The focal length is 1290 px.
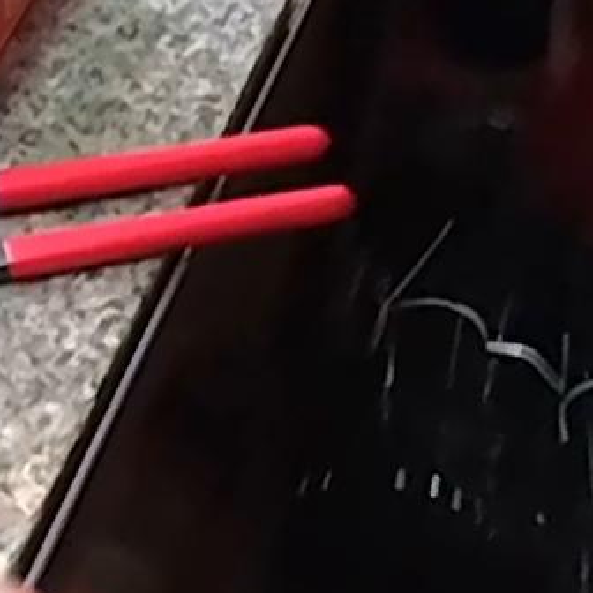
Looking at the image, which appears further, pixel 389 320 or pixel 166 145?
pixel 389 320

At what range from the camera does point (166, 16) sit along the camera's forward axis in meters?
0.448

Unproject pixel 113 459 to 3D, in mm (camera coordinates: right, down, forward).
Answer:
(-147, 131, 1037)

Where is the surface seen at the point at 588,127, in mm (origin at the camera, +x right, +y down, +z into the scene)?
(301, -175, 1356)

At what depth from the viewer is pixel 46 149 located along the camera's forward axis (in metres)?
0.410

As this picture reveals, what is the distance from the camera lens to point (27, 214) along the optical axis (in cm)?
39.3

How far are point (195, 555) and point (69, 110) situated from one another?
27.52 inches

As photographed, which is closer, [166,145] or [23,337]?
[23,337]

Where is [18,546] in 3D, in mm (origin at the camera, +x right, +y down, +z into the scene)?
(-72, 65, 335)

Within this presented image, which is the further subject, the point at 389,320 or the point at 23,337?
the point at 389,320

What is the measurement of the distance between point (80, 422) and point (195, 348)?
618 mm

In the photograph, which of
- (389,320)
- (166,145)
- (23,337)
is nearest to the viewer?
(23,337)

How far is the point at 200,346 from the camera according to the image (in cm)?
97.4

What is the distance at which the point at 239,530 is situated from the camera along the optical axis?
102.9cm

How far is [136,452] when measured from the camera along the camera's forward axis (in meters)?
1.038

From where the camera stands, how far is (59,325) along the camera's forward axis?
14.68 inches

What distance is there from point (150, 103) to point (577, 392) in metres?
0.702

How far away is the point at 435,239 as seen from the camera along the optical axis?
1.008 meters

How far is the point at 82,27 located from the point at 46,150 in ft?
0.184

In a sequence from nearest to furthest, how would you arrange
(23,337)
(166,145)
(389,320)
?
(23,337) → (166,145) → (389,320)

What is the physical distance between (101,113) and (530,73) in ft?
3.084

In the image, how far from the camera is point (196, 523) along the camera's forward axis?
3.502 ft

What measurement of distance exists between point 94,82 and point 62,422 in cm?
12.9
